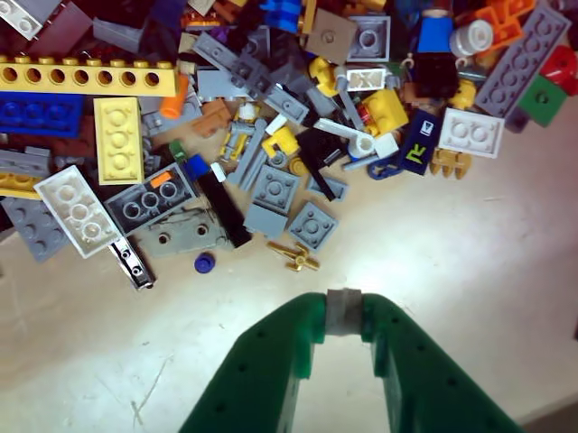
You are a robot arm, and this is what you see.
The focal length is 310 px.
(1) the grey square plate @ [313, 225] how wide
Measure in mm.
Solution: 17mm
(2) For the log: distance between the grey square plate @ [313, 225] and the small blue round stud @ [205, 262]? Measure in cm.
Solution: 5.0cm
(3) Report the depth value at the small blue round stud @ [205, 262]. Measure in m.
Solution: 0.136m
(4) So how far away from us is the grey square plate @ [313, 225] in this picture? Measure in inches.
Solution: 5.5in
